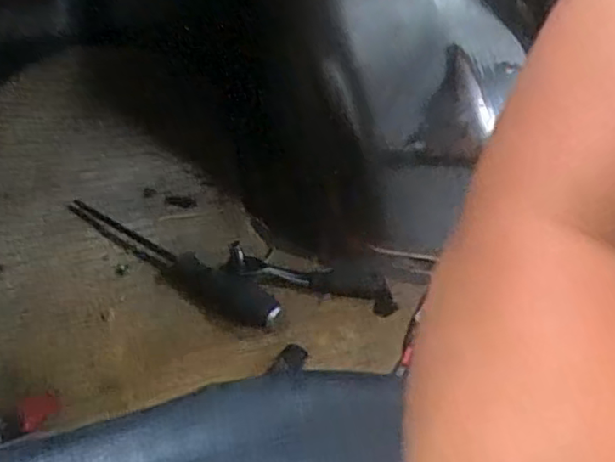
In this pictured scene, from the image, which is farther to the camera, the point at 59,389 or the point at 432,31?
the point at 432,31

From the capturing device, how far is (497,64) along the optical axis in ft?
1.89

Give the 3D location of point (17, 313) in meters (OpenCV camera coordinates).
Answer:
(-0.270, 0.077, 0.570)

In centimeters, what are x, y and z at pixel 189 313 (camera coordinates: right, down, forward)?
(-10.9, 7.7, 56.9)

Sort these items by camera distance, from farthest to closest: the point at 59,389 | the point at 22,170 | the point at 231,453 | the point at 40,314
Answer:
the point at 22,170 > the point at 40,314 > the point at 59,389 > the point at 231,453

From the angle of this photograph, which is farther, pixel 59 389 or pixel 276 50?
pixel 276 50

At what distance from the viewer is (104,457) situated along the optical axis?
0.849 feet

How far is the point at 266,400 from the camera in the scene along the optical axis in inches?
10.99

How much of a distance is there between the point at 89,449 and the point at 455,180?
0.41 m

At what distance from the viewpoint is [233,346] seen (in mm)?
545

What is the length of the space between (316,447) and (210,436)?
0.05 m

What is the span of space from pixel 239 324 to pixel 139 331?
0.293ft

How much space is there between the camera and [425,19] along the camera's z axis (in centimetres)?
57.1

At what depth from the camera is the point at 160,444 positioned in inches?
10.36

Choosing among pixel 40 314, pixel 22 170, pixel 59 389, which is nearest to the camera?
pixel 59 389

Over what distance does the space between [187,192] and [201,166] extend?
0.151ft

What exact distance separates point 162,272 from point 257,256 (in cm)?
9.4

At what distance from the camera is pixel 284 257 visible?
2.003 ft

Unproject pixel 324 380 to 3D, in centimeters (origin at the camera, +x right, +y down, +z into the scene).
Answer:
(0.8, 7.0, 28.8)

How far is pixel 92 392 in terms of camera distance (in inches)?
20.28

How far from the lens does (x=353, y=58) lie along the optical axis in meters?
0.57

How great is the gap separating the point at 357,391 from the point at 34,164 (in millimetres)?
545
